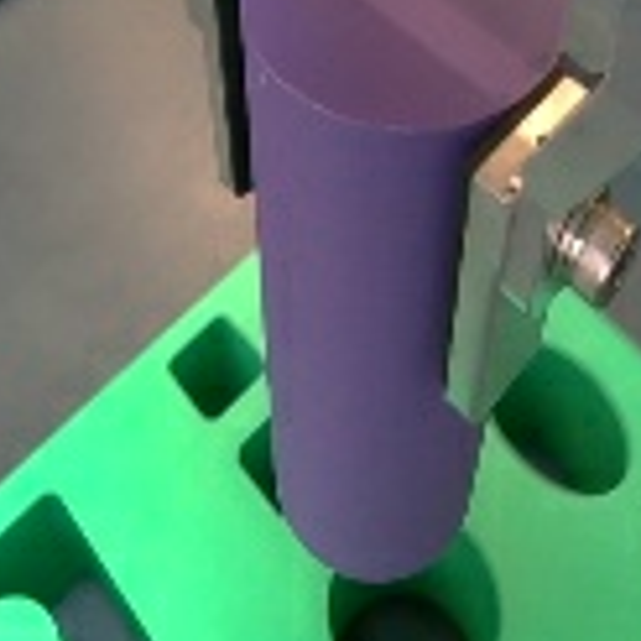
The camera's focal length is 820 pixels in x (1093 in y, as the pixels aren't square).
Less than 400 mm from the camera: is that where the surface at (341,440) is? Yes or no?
yes

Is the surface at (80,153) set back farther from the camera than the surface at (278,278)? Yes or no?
yes

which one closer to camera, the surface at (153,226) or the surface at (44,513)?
the surface at (44,513)

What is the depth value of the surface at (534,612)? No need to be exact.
about 246 mm

